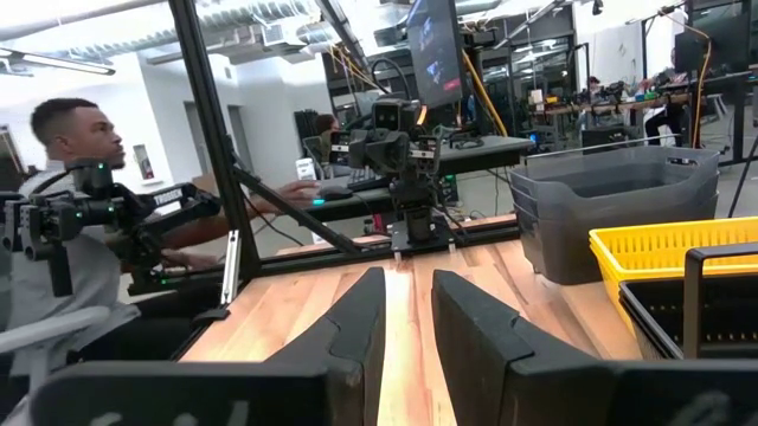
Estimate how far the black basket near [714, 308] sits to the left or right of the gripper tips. Looks like 0.238 m right.
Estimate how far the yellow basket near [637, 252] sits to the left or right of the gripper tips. Looks like 0.258 m right.
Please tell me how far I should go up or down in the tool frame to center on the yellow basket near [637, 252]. Move the gripper 0.119 m down.
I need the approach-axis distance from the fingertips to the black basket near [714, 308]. Estimated 0.143 m.
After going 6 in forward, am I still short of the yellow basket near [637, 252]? Yes
